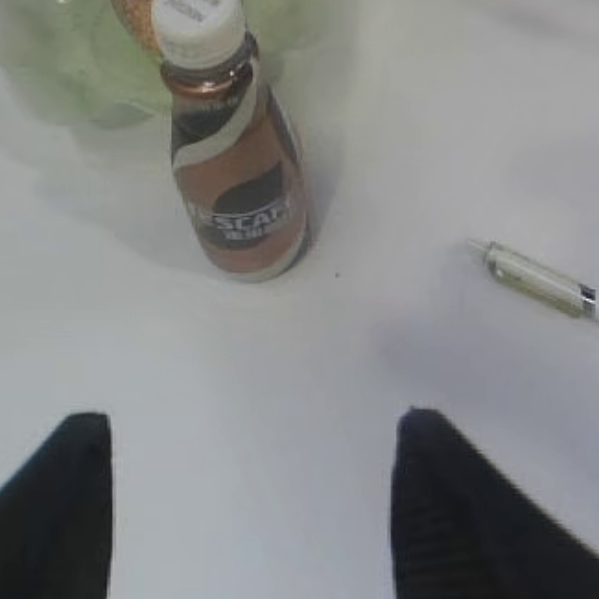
Lining my fingers up with the coffee bottle takes a sideways move of 0.4 centimetres left.
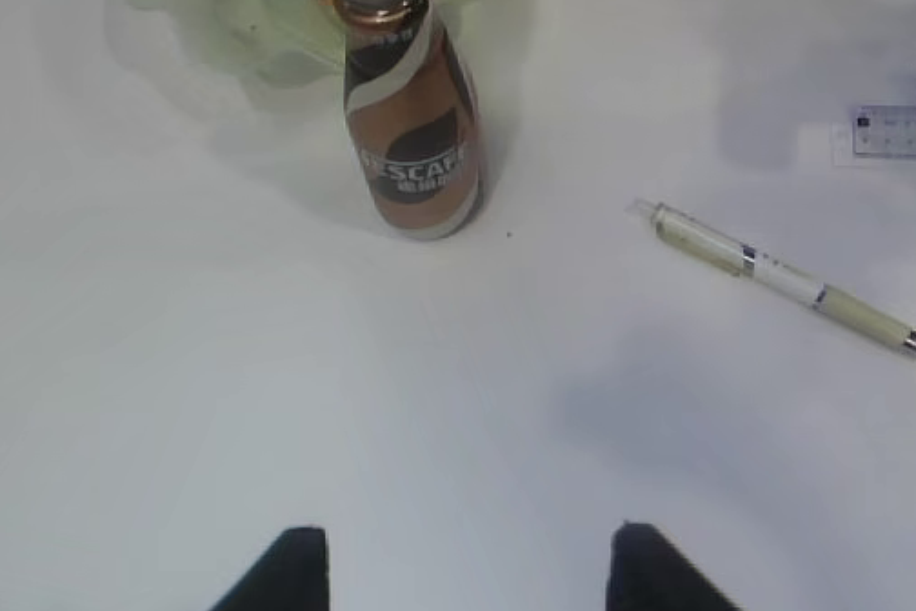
Lining my fingers up with the coffee bottle takes a sideways move of 2.0 centimetres left.
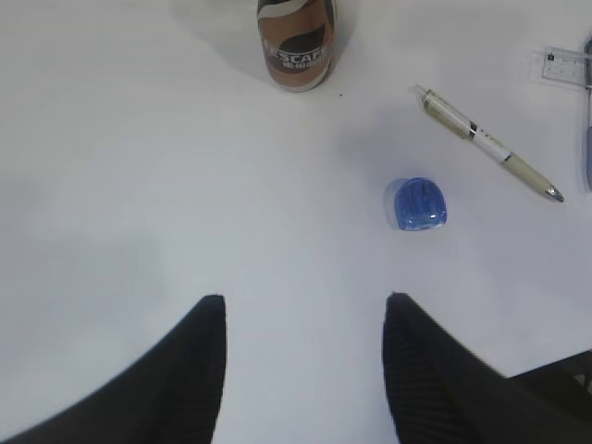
Lining my fingers up with the bottle takes a sideways move of 0.4 centimetres left.
